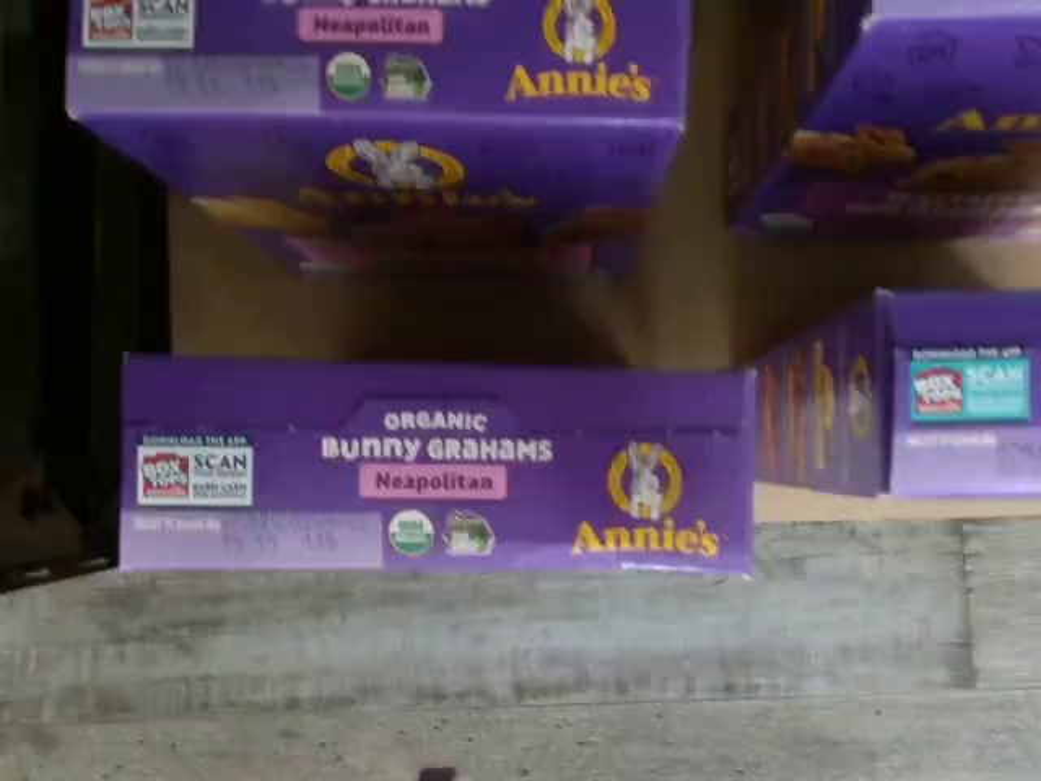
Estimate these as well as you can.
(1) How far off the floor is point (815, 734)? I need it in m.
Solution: 0.000 metres
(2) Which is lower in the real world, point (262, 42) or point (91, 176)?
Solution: Point (91, 176)
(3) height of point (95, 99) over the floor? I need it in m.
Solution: 0.277 metres
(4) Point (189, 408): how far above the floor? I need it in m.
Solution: 0.276 metres
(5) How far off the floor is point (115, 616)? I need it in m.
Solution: 0.000 metres
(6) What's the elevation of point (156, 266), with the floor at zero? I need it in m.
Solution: 0.094 metres
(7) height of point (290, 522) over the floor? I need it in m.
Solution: 0.274 metres
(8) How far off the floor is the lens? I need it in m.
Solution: 0.484 metres
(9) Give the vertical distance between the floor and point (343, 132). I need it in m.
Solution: 0.267 metres
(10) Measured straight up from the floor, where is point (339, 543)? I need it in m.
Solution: 0.274 metres
